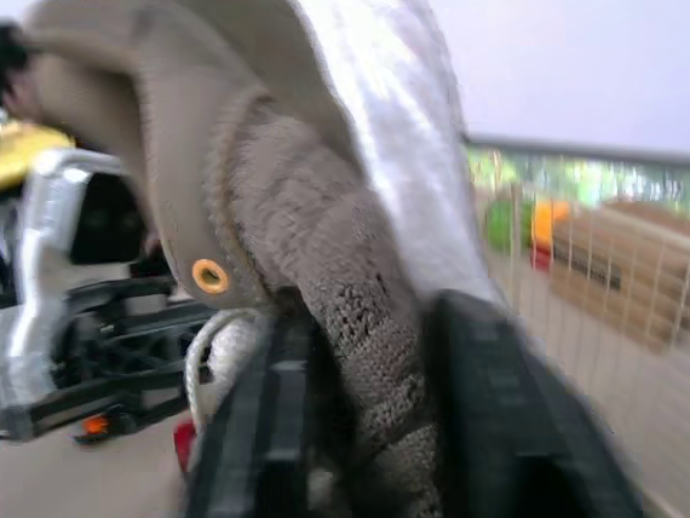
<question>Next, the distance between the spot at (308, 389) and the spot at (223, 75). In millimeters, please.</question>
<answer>My estimate is 60 millimeters.</answer>
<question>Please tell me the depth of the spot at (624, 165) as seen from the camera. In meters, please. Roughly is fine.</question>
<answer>Somewhere near 0.65 meters.</answer>
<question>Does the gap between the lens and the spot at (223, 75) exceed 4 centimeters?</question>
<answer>yes</answer>
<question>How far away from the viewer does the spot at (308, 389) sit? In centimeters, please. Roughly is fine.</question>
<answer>6 centimeters from the camera.</answer>
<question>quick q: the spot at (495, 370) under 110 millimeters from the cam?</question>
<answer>yes</answer>
